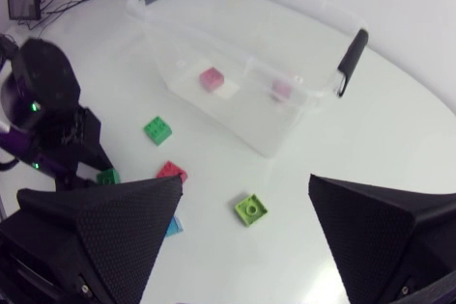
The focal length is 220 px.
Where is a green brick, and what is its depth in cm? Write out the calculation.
Location: (251, 210)
Opposite edges: (240, 216), (260, 202)
Apparent span = sqrt((260 - 240)^2 + (216 - 202)^2) = 24 px
Real span: about 3.1 cm
Depth = focal length * real span / apparent span = 220 * 3.1 / 24 = 28.4 cm
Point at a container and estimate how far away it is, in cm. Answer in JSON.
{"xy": [258, 47], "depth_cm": 37.7}
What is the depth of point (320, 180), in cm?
8.9
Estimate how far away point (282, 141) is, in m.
0.276
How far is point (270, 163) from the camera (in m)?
0.319
